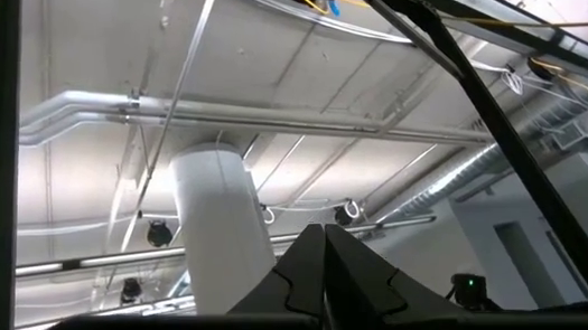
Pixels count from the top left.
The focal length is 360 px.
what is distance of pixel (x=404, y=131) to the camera Approx. 3.82m
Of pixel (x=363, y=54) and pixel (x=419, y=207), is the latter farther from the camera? Yes
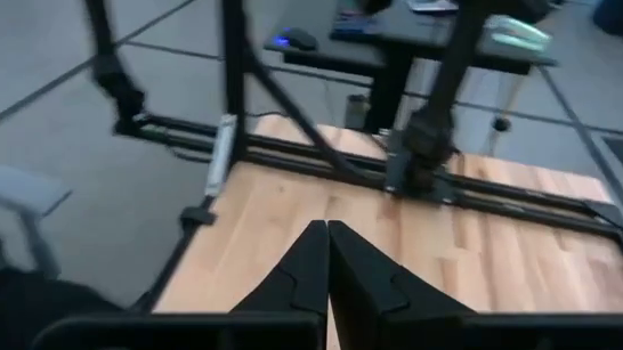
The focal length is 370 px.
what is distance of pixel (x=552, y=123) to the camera Approx. 2.68m
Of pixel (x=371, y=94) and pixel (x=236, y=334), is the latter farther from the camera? No
